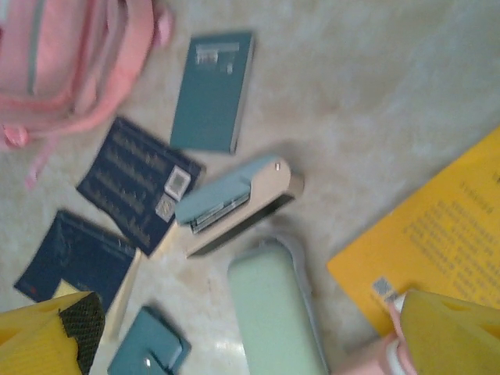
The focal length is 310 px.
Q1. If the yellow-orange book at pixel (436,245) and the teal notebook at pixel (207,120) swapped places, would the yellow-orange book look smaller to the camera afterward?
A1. yes

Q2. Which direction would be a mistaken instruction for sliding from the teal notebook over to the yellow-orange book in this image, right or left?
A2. left

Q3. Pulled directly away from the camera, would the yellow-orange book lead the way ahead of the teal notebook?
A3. no

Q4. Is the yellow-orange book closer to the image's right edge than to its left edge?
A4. yes

